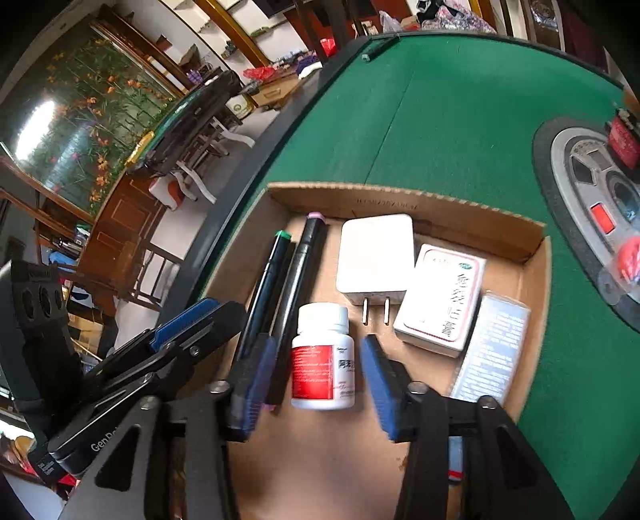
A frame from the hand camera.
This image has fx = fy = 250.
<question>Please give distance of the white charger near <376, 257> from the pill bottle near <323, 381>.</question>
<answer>It's about 7.0 cm.</answer>
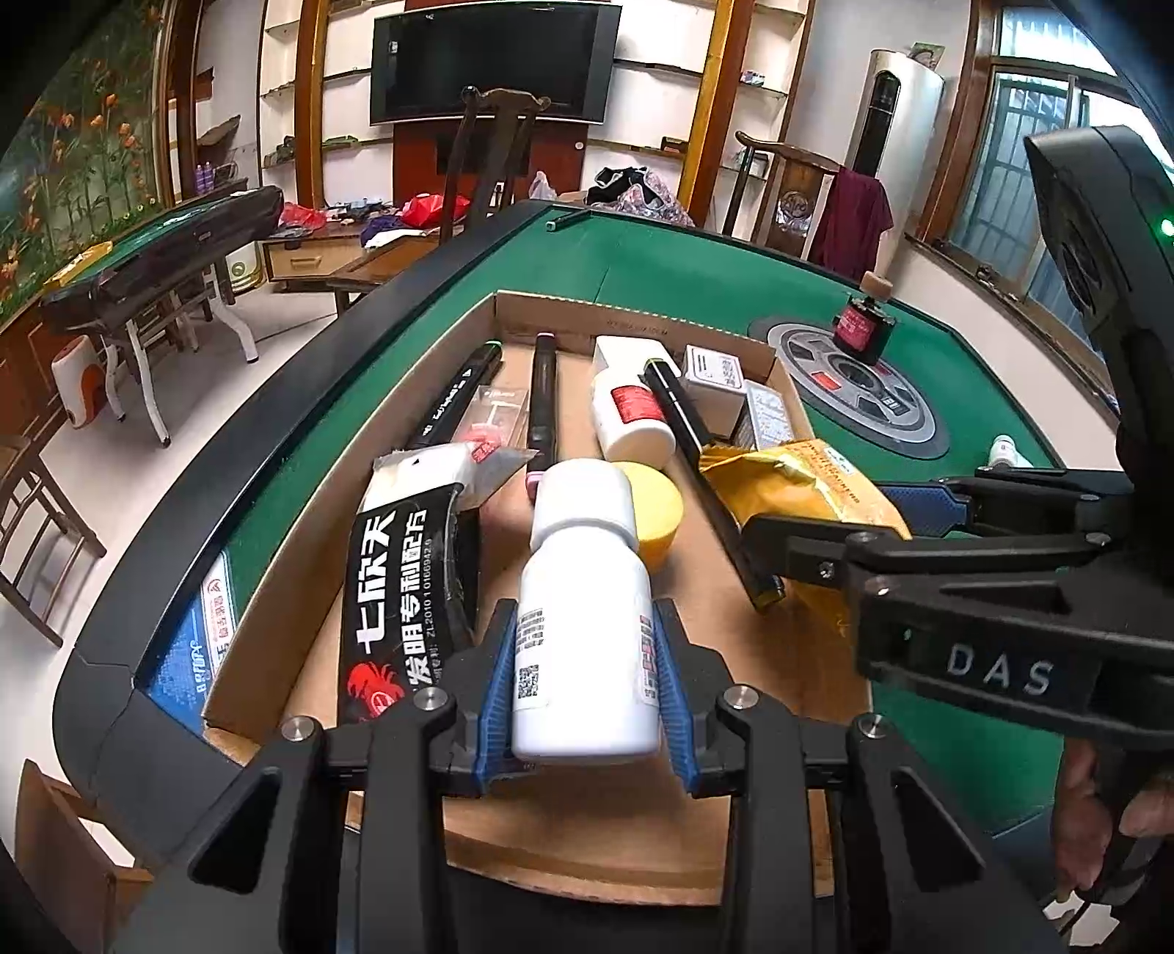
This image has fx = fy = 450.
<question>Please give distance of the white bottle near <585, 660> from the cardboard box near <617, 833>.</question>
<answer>It's about 7.7 cm.</answer>
